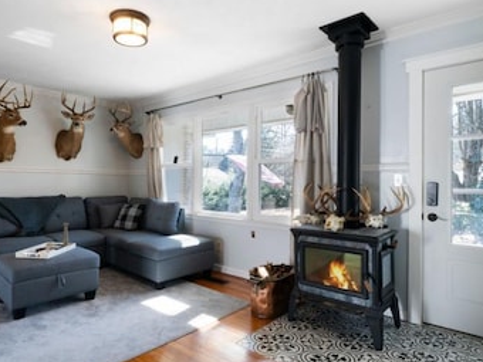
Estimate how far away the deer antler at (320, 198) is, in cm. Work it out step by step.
Edges: (303, 202), (336, 202)
Actual size ≈ 30.0 cm
Size in pixels = 336 - 303 = 33 px
Focal length ≈ 330 px
Distance = focal length · actual size / size in pixels = 330 · 30.0 / 33 = 300.0 cm
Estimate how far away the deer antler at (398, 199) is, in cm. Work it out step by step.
Edges: (395, 185), (395, 214)
Actual size ≈ 23.4 cm
Size in pixels = 214 - 185 = 29 px
Distance = focal length · actual size / size in pixels = 330 · 23.4 / 29 = 266.3 cm
